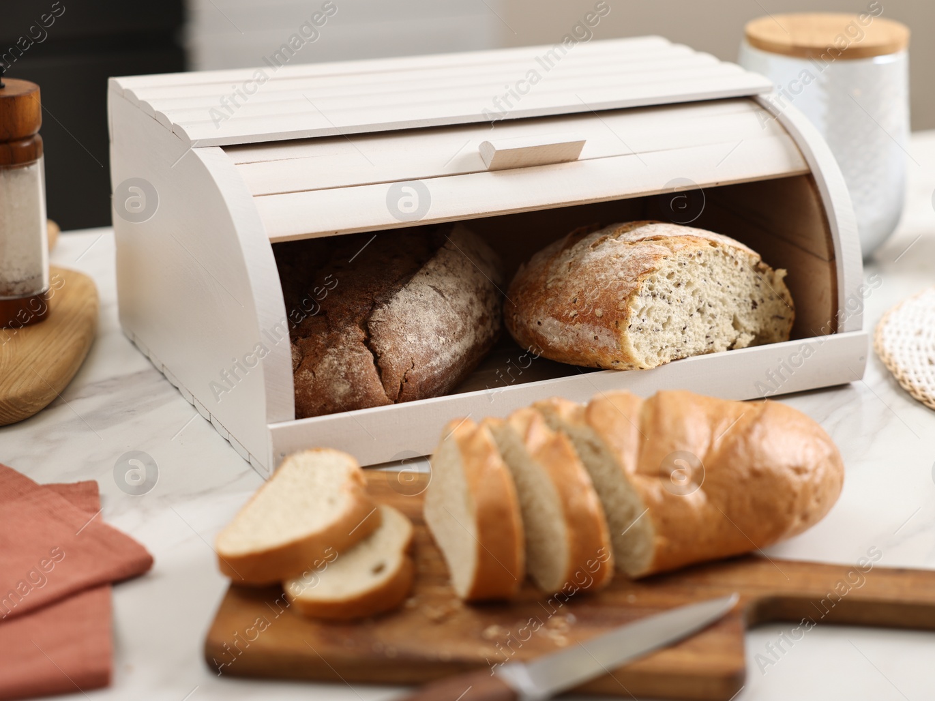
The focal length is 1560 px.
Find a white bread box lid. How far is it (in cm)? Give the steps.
Location: (432, 91)
Endpoints: (116, 91), (760, 75)
Apparent span = √((760 - 116)² + (91 - 75)²) = 644 px
True span ≈ 39.8 cm
Distance from the camera = focal length · true span / apparent span = 1560 · 39.8 / 644 = 96.4 cm
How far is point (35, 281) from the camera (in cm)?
98.3
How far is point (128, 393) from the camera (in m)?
0.961
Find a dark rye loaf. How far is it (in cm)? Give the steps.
Location: (389, 314)
Endpoints: (292, 349), (500, 277)
Apparent span = √((500 - 292)² + (349 - 277)²) = 220 px
True span ≈ 13.0 cm
Distance from the camera = focal length · true span / apparent span = 1560 · 13.0 / 220 = 92.2 cm
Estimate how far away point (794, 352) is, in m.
0.954
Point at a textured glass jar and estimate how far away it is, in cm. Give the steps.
Location: (846, 99)
Endpoints: (802, 13), (900, 217)
Apparent span = √((900 - 802)² + (217 - 13)²) = 226 px
True span ≈ 16.2 cm
Distance from the camera = focal length · true span / apparent span = 1560 · 16.2 / 226 = 111.8 cm
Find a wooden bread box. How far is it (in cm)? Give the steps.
Location: (442, 173)
Endpoints: (114, 233), (846, 195)
Apparent span = √((846 - 114)² + (233 - 195)²) = 733 px
True span ≈ 43.6 cm
Distance from the camera = focal length · true span / apparent span = 1560 · 43.6 / 733 = 92.8 cm
